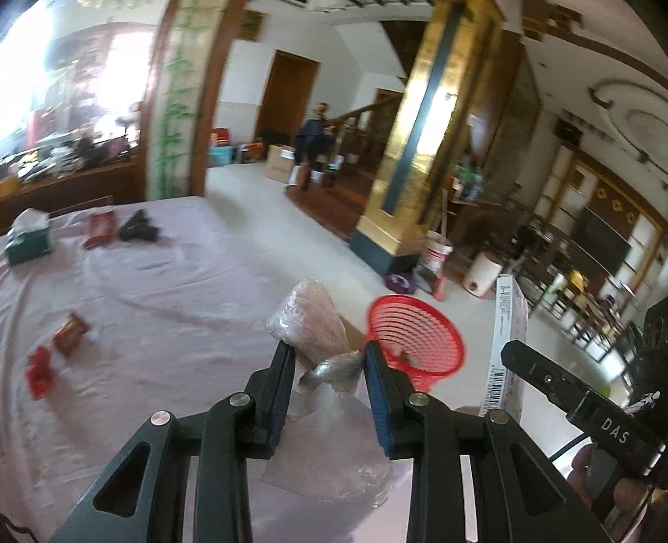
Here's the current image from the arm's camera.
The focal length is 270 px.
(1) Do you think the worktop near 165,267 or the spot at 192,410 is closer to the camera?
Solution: spot at 192,410
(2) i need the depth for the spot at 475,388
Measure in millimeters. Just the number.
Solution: 1413
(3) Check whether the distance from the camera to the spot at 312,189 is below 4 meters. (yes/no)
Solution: yes
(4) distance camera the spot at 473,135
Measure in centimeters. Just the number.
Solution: 239.2
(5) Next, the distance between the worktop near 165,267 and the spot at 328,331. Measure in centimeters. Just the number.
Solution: 47.7
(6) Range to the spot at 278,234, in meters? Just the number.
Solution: 2.330
